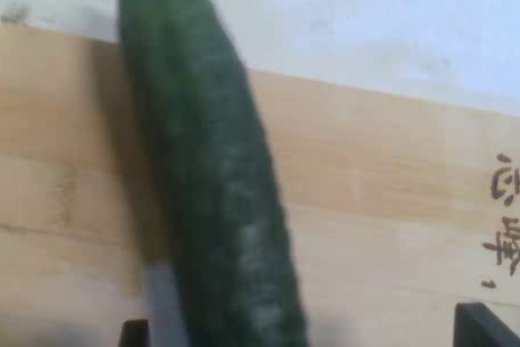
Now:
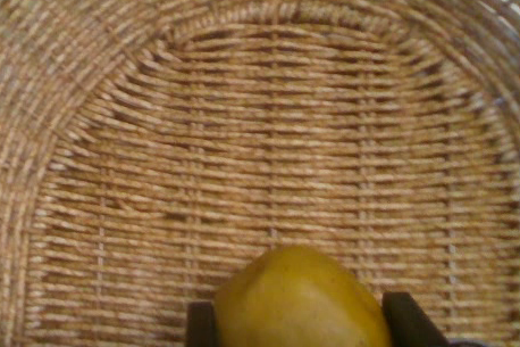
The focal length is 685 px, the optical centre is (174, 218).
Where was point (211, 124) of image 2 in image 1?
out of view
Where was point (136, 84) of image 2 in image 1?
out of view
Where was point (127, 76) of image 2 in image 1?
out of view
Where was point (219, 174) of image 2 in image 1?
out of view
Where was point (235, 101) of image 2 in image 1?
out of view
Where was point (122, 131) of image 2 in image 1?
out of view
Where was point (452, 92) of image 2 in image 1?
out of view
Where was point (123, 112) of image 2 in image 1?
out of view
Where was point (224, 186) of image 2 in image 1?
out of view
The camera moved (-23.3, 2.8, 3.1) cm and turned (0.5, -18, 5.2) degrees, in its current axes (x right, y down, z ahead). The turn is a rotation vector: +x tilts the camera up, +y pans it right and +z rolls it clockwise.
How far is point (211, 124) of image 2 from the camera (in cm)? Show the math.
Same point in image 1: out of view, so can't triangulate
Depth ≈ 23.8 cm
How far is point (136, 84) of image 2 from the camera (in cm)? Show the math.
Same point in image 1: out of view, so can't triangulate
Depth ≈ 24.2 cm
